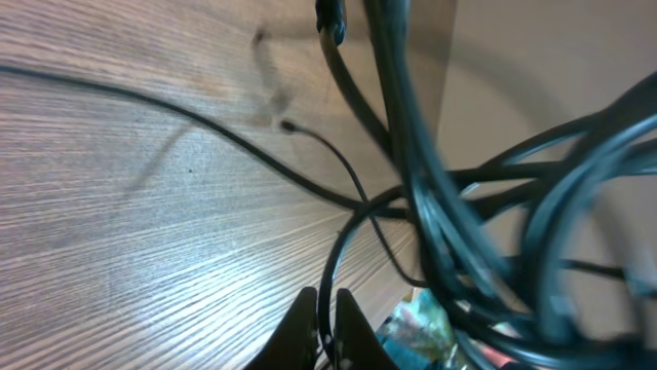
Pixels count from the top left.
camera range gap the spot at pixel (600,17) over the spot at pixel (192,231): 35.1 cm
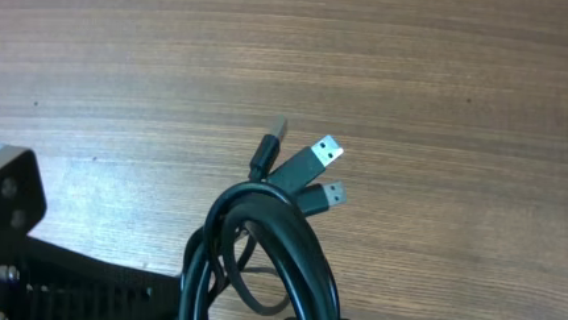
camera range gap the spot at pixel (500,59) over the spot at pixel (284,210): 29.7 cm
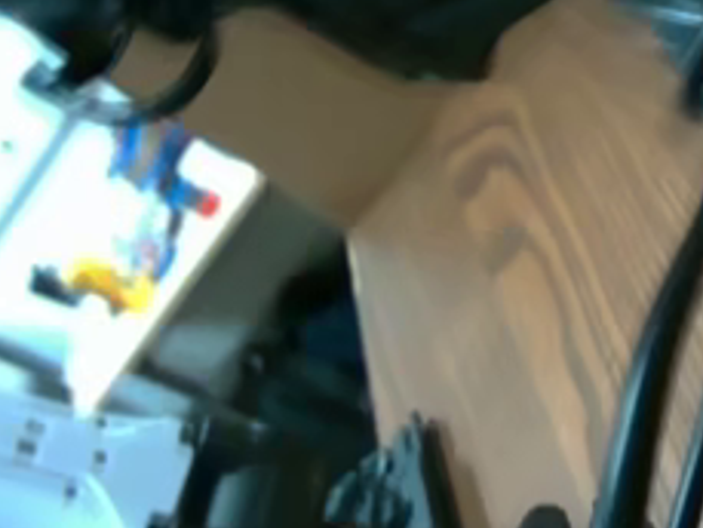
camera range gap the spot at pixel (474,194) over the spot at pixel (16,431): 33.9 cm
